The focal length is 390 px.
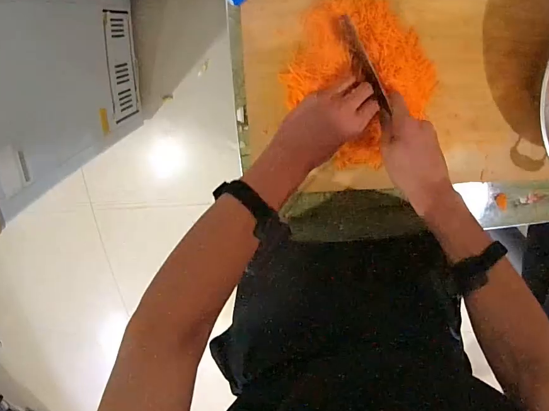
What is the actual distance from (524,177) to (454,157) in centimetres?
15.5

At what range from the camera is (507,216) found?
62.7cm

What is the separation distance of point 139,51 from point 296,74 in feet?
3.161

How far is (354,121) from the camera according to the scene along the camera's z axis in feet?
1.490

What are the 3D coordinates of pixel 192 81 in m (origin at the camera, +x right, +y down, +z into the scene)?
(-0.301, -0.437, 1.318)

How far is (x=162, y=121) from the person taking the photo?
1.357m

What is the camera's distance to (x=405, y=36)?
503mm

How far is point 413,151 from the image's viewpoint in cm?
44.3

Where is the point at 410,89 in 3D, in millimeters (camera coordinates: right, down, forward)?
(198, -172, 531)

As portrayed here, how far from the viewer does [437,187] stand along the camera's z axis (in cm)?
43.2

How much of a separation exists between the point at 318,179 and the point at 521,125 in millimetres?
366

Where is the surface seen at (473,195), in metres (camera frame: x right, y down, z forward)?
(0.348, -0.016, 0.616)

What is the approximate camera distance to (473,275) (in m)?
0.385

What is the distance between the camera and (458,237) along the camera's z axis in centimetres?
40.7

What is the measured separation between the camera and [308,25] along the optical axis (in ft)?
1.651
